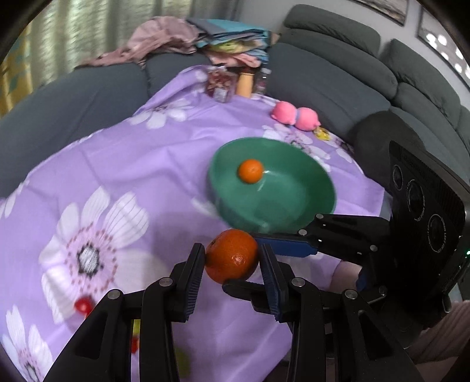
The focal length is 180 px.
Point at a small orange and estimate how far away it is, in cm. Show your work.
Position in the image: (250, 171)
Endpoints: (241, 180), (260, 161)
Size in pixels = √((260 − 241)² + (180 − 161)²) = 27 px
True size ≈ 5.0 cm
Distance = focal length × true size / size in pixels = 180 × 5.0 / 27 = 33.3 cm
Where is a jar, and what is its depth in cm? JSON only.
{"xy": [220, 85], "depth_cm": 55.6}
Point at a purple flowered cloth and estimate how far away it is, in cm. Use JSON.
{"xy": [117, 164], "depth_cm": 32.4}
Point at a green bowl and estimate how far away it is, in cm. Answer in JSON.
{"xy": [294, 203], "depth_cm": 33.4}
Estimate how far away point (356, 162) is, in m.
0.575
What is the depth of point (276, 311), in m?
0.069
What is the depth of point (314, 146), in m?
0.545
